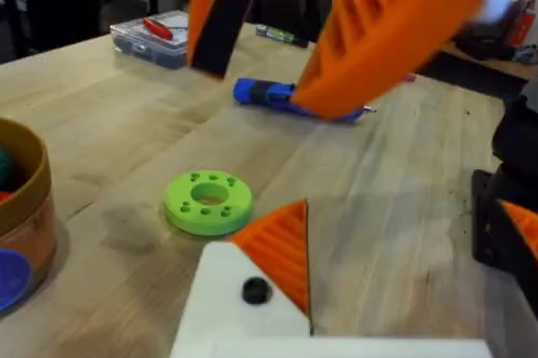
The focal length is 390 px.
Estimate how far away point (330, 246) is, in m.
0.40
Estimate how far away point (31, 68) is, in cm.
58.7
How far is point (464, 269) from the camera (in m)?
0.41
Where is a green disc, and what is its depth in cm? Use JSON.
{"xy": [207, 194], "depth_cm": 42.3}
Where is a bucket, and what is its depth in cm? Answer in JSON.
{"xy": [10, 242], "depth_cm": 25.3}
